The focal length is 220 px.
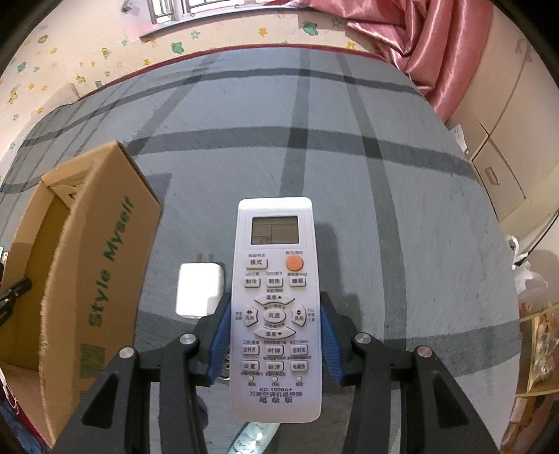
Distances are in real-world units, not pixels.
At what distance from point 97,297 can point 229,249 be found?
0.464 feet

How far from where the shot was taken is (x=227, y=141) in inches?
11.89

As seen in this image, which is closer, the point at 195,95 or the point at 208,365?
the point at 208,365

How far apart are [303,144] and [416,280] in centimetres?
23.6

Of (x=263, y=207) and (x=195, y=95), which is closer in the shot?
(x=263, y=207)

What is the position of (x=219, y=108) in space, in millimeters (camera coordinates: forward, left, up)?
(354, 111, 265)

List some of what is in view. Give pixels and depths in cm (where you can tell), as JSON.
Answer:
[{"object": "larger white charger", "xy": [199, 293], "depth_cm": 18.3}, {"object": "pink curtain", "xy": [430, 45]}, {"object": "box", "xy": [94, 251], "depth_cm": 13.4}, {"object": "white air-conditioner remote", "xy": [275, 300], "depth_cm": 10.8}]

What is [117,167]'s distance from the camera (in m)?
0.155

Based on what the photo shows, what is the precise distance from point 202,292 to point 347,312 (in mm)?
134

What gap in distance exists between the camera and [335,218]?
0.761 feet

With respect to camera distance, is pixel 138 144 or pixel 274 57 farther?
pixel 274 57

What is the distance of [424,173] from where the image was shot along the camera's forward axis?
26.2 cm

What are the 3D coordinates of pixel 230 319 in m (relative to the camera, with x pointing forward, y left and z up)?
(0.105, 0.024, -0.040)

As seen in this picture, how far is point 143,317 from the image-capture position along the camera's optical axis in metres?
0.188

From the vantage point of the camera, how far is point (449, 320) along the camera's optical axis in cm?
16.7

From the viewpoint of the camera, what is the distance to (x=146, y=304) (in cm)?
19.4

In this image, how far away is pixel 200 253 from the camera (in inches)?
8.65

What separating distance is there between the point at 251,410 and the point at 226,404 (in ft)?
0.313
